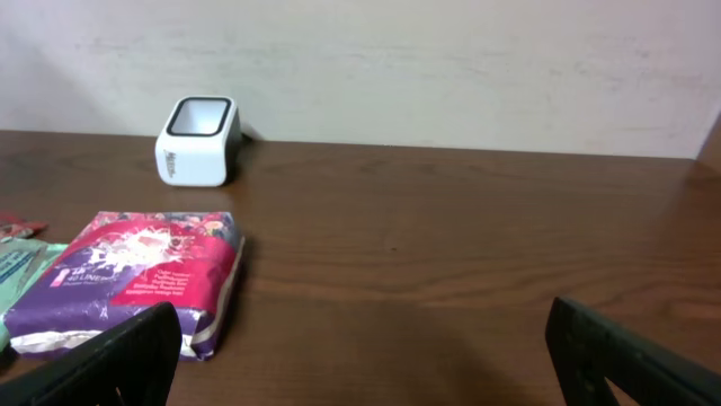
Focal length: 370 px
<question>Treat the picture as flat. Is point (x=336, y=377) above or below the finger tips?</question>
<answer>below</answer>
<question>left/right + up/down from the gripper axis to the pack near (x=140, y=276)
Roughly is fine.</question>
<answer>151 mm left; 81 mm down</answer>
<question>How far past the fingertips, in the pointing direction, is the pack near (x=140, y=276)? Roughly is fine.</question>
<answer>135 mm</answer>
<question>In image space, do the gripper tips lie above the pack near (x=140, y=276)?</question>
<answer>no</answer>
